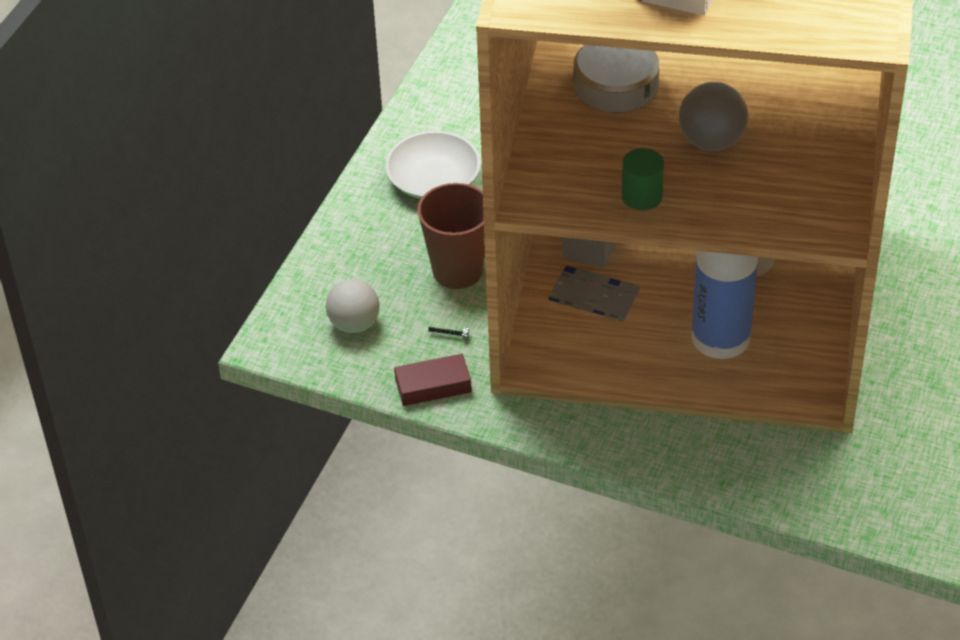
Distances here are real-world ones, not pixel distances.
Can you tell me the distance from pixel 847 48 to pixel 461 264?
59.0 centimetres

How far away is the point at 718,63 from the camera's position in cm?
220.3

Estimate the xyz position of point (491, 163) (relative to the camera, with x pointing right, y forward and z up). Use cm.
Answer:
(1.1, 200.3, 14.3)

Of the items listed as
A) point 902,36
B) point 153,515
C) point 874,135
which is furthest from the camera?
point 153,515

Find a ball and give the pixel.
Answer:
[713, 116]

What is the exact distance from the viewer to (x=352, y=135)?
3.119m

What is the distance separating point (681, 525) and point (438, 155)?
1016 mm

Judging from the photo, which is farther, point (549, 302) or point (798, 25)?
point (549, 302)

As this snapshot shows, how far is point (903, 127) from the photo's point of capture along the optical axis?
2.495m

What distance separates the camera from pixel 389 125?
2.522 m

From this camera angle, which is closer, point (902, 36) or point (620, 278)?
point (902, 36)

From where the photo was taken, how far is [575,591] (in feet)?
10.553

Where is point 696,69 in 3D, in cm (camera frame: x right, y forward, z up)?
(21.8, 219.8, 25.2)

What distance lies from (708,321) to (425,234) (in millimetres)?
312

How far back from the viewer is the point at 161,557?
288.0cm

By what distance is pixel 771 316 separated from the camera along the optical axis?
229.1 centimetres

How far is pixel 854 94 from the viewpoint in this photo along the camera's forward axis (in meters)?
2.166

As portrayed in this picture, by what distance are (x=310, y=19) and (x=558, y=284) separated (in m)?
0.709
